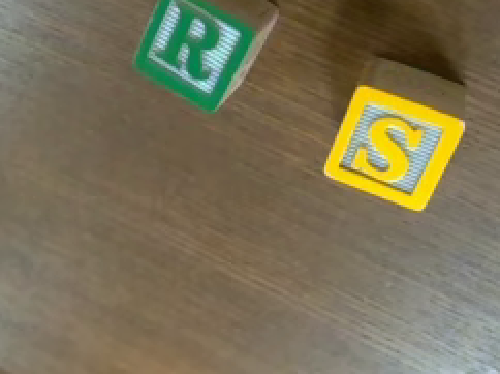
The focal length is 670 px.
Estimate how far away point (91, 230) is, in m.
0.283
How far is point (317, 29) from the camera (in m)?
0.212
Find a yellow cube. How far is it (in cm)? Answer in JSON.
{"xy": [401, 129], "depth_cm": 18.5}
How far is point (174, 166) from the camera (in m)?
0.253
